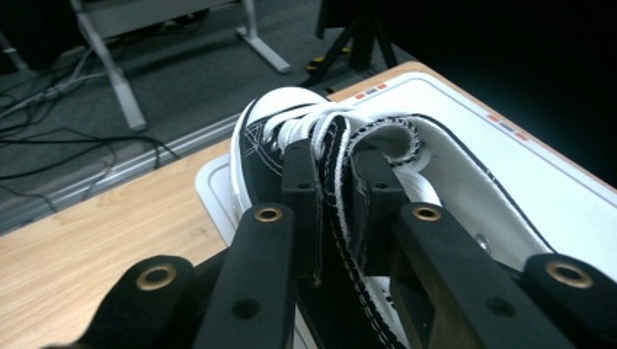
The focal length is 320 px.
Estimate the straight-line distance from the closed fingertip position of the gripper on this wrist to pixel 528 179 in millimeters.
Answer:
205

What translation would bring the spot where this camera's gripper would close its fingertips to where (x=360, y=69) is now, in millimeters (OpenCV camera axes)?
(274, -570, 1606)

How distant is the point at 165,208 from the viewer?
411 millimetres

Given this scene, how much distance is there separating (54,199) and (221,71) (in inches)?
38.60

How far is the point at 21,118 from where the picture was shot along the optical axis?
146.6cm

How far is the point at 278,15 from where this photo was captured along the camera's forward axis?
2.116 m

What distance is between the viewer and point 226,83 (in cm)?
166.2

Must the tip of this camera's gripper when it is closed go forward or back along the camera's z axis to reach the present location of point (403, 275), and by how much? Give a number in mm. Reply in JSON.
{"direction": "back", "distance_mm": 30}

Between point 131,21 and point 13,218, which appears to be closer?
point 13,218

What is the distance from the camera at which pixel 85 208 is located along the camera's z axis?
0.411m

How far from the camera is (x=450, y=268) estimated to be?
0.196ft

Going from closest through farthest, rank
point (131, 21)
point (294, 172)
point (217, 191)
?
point (294, 172), point (217, 191), point (131, 21)

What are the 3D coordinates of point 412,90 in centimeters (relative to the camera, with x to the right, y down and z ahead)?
(9.9, -8.0, 30.2)

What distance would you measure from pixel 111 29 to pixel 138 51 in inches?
15.78

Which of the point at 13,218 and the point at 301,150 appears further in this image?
the point at 13,218

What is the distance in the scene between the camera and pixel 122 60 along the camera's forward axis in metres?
1.773

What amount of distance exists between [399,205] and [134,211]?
40.9 cm

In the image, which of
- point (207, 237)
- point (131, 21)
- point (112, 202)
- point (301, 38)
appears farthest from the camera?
point (301, 38)

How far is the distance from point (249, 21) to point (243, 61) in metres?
0.253

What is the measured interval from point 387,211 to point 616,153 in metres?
0.975

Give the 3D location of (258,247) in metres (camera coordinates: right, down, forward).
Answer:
(-0.011, 0.015, 0.066)

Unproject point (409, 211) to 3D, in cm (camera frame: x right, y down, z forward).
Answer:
(2.5, 0.9, 7.8)

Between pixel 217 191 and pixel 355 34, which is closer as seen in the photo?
pixel 217 191

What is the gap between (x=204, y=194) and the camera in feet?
0.748

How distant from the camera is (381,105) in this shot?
290 mm

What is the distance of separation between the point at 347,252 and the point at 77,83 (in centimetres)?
202.3

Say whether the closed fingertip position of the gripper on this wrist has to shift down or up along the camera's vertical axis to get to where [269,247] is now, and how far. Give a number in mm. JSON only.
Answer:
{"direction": "down", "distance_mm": 20}
